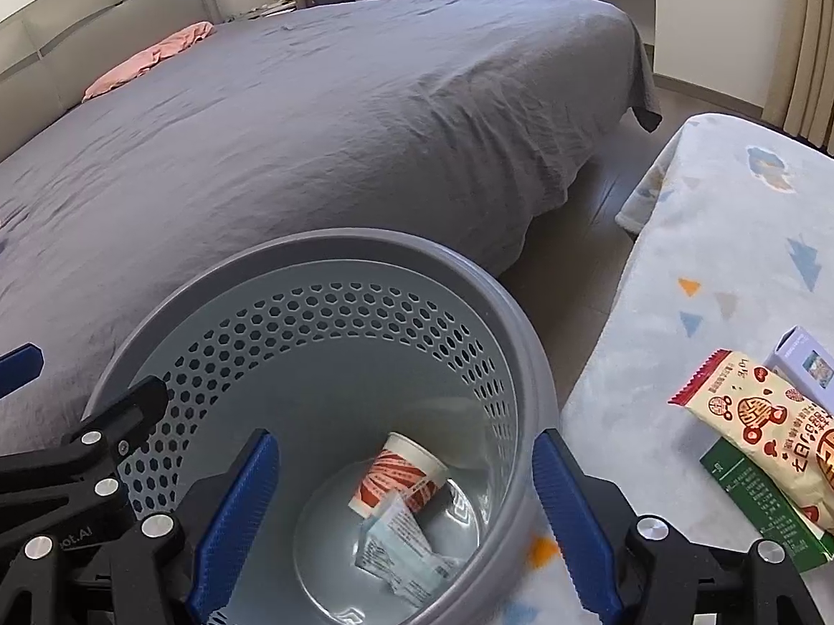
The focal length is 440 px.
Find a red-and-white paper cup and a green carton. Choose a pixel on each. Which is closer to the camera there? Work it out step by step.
Red-and-white paper cup: pixel (400, 478), depth ≈ 37.3 cm
Green carton: pixel (762, 499), depth ≈ 12.7 cm
Depths: 12.7 < 37.3
Answer: green carton
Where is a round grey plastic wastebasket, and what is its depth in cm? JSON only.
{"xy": [497, 306], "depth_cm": 21.0}
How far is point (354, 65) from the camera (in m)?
0.51
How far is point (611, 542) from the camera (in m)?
0.07
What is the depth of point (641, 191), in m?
0.48
